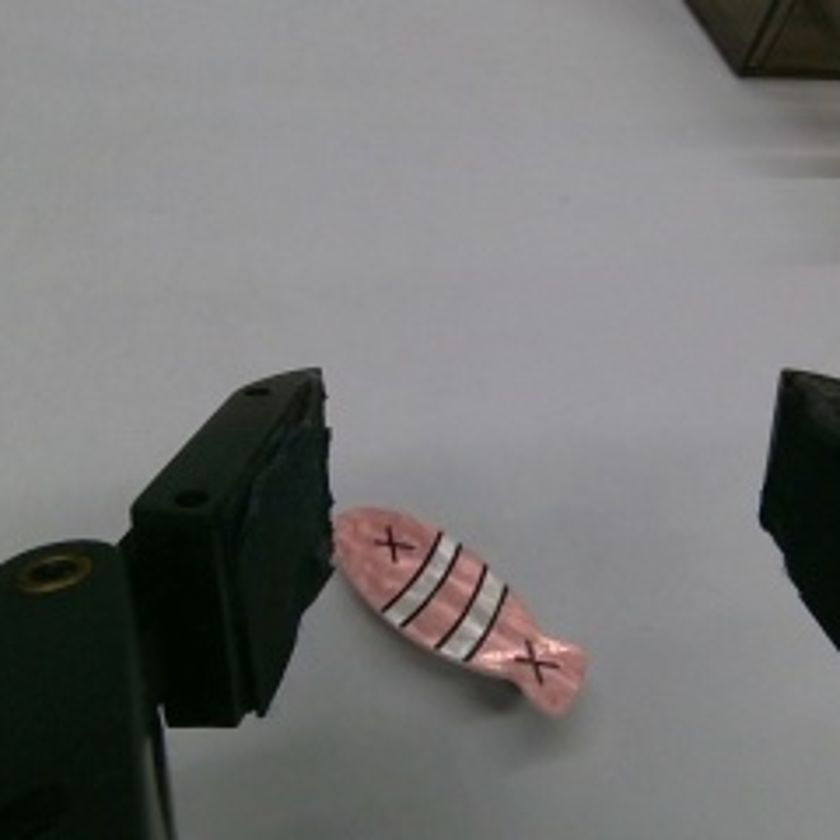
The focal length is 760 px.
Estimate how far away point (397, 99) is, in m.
0.23
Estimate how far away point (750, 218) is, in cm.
23.7
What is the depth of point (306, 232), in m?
0.19
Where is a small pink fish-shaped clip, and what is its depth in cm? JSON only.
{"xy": [425, 582], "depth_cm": 14.4}
